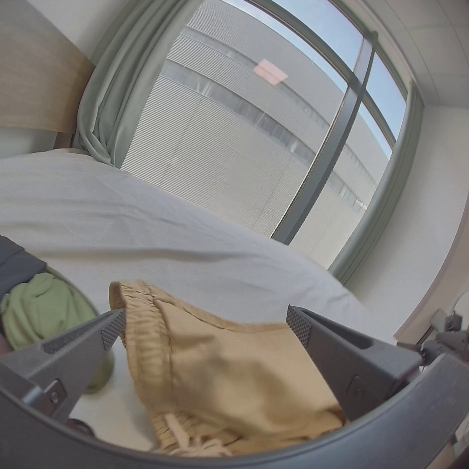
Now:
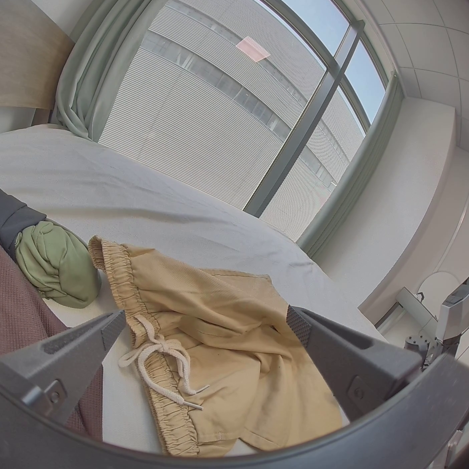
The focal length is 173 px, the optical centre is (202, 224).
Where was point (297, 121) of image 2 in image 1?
[323, 142]
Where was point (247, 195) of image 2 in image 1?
[275, 221]
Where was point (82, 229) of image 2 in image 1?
[92, 279]
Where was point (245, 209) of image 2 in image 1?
[273, 236]
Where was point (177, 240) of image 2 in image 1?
[207, 287]
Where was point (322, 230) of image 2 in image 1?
[354, 255]
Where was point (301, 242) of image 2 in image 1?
[334, 269]
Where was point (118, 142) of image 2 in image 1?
[140, 168]
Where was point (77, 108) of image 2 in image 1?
[99, 133]
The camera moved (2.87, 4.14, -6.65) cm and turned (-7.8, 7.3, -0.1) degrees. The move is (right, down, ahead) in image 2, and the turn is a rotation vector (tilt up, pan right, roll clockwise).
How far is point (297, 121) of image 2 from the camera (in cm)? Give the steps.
Match in image 1: (323, 142)
Lens distortion: too large to triangulate
Depth ≈ 123.3 cm
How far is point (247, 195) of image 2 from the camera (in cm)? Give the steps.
Match in image 1: (275, 221)
Lens distortion: small
With the camera's turn undone = (275, 221) rotated by (7.8, -7.3, 0.1) degrees = (251, 198)
Disparity in x = 251 − 247 = 4 px, too small to triangulate
Depth ≈ 146.5 cm
